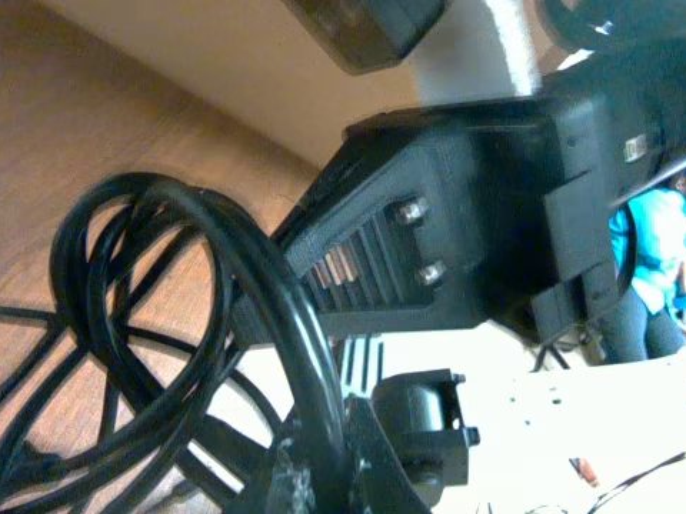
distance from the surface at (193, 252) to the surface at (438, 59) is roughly 45.0 cm
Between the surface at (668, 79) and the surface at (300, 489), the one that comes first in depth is the surface at (300, 489).
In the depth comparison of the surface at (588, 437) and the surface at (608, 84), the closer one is the surface at (608, 84).
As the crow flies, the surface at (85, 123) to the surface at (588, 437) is 64.4 cm.
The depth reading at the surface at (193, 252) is 54.3 cm.
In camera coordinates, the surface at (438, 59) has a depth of 14.6 cm.
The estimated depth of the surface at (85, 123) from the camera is 59.4 cm.
